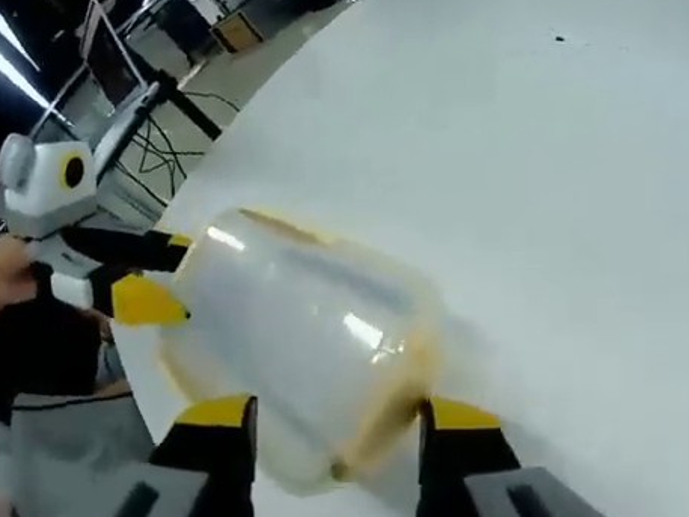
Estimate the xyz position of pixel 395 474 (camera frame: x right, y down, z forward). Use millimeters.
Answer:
(30, 124, 149)

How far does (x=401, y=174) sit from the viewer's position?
0.832 feet

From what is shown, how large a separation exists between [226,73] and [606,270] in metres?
4.778

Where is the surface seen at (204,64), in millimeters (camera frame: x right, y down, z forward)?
(-2558, -3558, 4597)

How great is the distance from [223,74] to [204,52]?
5.198 feet

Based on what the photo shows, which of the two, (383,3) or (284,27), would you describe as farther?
(284,27)

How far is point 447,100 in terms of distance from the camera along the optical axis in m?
0.271

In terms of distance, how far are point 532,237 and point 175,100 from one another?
2.604 feet

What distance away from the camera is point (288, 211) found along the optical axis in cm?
30.1

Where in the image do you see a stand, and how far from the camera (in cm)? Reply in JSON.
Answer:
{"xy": [113, 41], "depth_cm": 35.5}

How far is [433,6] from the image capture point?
407mm

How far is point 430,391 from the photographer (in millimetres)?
165

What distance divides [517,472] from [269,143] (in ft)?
1.383

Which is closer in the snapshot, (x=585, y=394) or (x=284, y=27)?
(x=585, y=394)

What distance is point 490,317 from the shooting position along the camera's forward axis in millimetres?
168

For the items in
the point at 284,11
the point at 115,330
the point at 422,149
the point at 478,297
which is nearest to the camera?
the point at 478,297

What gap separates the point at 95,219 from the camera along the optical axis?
214 millimetres

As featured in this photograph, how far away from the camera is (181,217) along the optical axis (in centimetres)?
42.8
